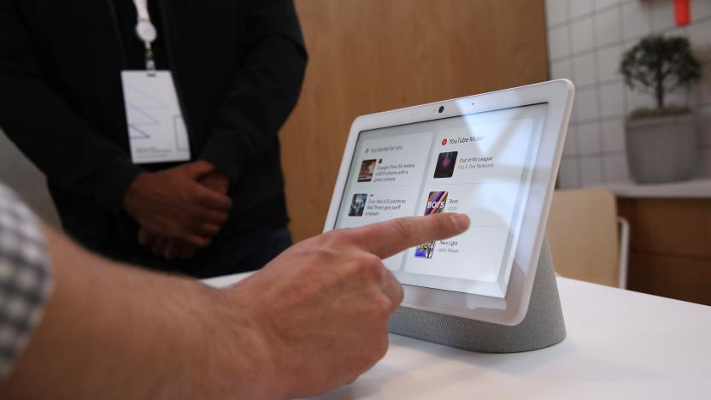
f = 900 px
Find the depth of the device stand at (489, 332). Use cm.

The depth is 68.3 centimetres.

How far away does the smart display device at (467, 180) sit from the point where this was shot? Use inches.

27.5 inches from the camera.

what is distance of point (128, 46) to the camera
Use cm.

Looks like 115.0 centimetres.

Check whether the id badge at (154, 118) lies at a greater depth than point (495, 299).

Yes

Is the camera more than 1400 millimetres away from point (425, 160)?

No

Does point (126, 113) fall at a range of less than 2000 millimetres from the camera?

Yes

